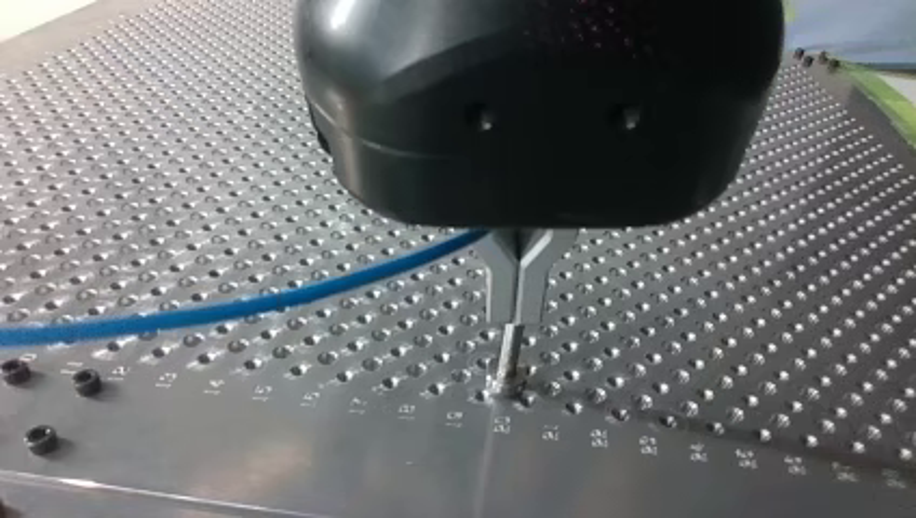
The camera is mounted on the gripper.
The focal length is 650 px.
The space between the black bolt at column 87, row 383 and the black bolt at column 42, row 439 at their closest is 2.1 centimeters.
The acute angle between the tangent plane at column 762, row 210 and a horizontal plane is 0 degrees.
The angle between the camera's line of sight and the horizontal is 34 degrees.
